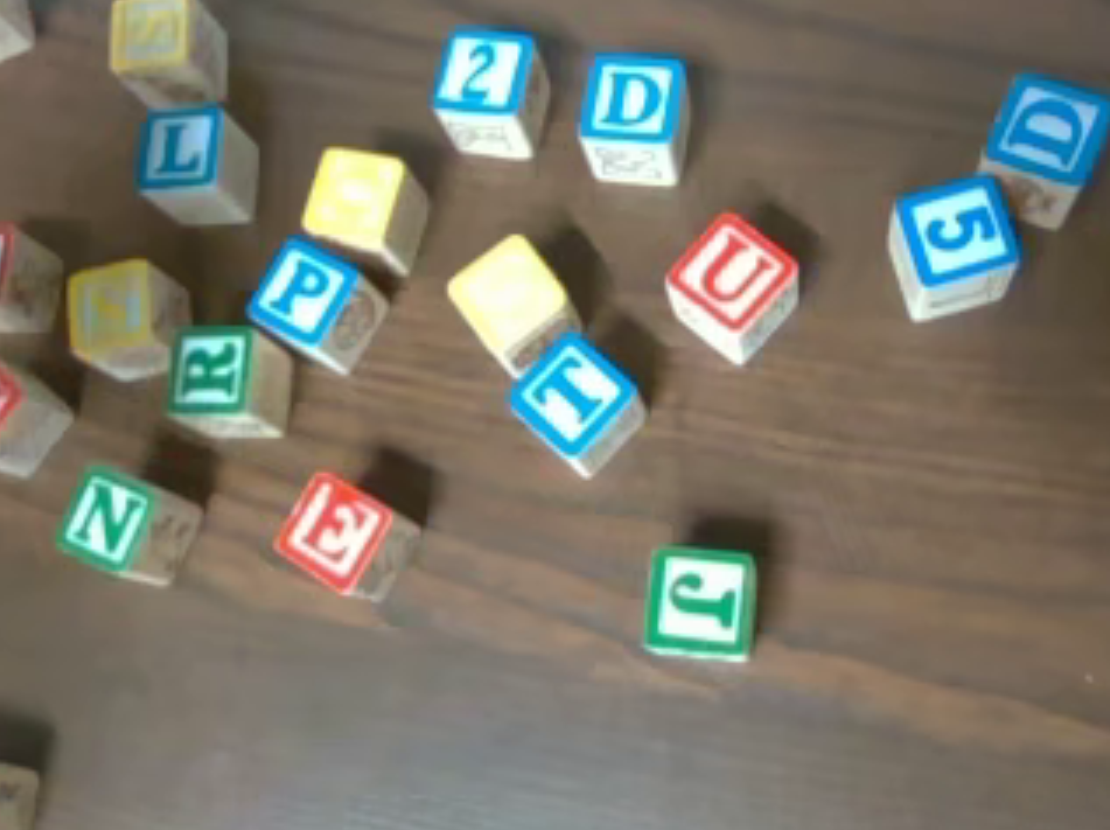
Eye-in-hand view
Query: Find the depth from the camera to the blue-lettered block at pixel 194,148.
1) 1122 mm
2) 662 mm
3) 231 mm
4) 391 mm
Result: 4) 391 mm
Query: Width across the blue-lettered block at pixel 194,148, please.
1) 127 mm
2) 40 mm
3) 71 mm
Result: 2) 40 mm
